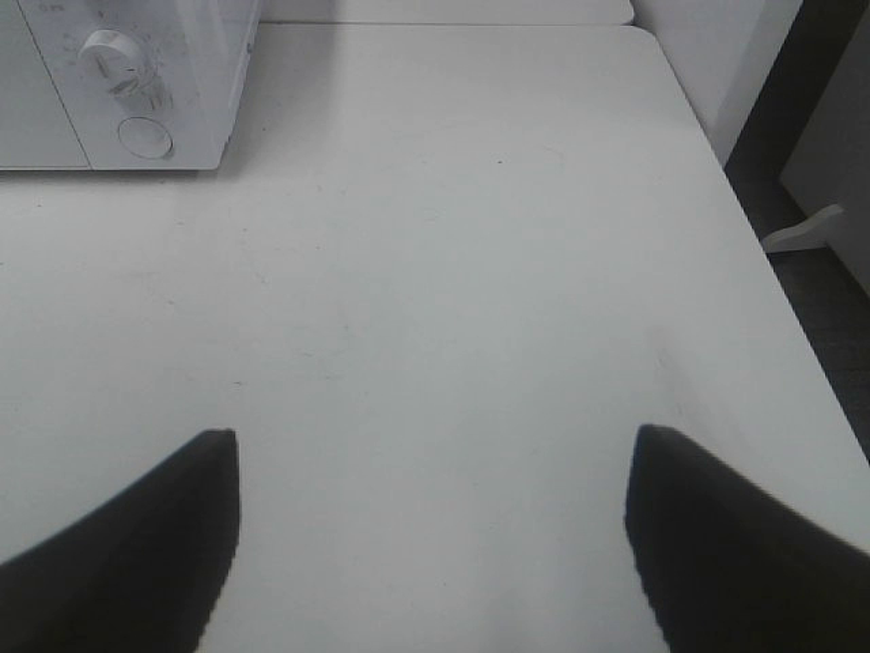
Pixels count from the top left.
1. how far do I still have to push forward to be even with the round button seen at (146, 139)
Still 397 mm.
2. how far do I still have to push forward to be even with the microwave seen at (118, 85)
Still 356 mm.
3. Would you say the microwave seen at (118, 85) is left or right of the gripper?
Confirmed: left.
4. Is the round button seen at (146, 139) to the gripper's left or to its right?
I'm going with left.
